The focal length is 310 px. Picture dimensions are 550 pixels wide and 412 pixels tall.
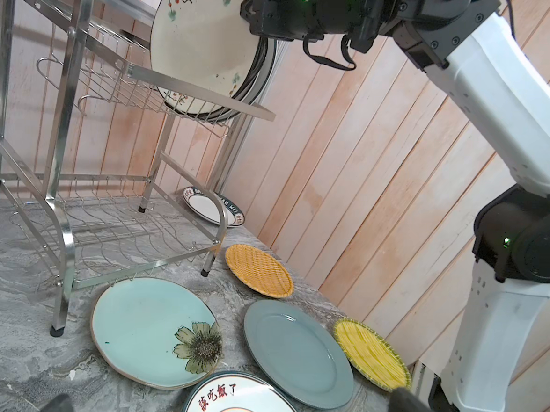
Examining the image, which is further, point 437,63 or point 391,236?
point 391,236

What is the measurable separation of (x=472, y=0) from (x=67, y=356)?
0.534 meters

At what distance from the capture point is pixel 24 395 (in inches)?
11.38

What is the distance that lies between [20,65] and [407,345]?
38.34 inches

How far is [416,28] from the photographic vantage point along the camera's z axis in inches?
12.05

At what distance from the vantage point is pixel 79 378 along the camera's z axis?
1.092ft

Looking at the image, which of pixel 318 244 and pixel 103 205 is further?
pixel 318 244

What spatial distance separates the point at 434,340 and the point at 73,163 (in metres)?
0.901

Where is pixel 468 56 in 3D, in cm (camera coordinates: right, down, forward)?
(16.8, -12.3, 31.4)

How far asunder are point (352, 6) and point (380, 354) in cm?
61.5

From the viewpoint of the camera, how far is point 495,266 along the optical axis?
396mm

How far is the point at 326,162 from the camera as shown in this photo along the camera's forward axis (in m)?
0.891

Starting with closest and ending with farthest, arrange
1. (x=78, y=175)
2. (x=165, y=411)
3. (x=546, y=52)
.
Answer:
(x=165, y=411)
(x=78, y=175)
(x=546, y=52)

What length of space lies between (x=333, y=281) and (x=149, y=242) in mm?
512

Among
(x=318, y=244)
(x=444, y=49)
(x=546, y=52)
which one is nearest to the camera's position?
(x=444, y=49)

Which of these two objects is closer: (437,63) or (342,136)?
(437,63)

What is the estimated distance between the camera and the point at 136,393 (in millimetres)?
355

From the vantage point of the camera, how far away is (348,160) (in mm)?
866

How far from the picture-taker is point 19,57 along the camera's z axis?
1.547ft

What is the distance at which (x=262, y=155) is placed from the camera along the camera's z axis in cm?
97.7

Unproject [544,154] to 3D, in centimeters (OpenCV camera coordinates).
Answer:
(25.5, -4.5, 34.7)

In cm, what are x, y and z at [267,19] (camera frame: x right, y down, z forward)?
(-1.1, -18.9, 35.6)

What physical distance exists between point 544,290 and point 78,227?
68.7 centimetres
